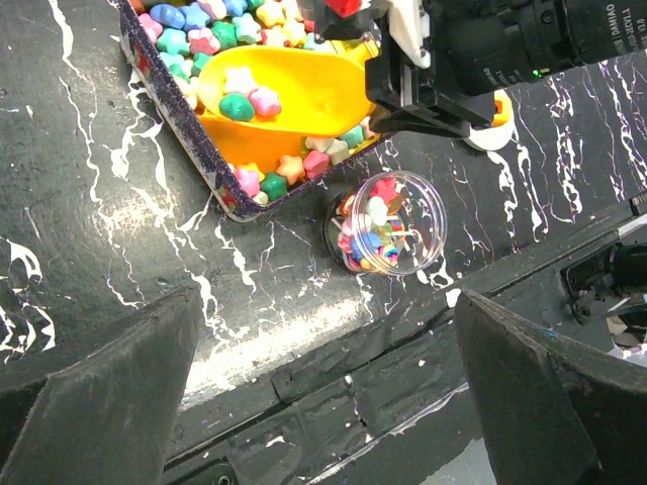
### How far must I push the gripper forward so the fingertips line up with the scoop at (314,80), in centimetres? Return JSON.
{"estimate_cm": 22.3}

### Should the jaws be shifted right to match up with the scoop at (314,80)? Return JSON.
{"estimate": false}

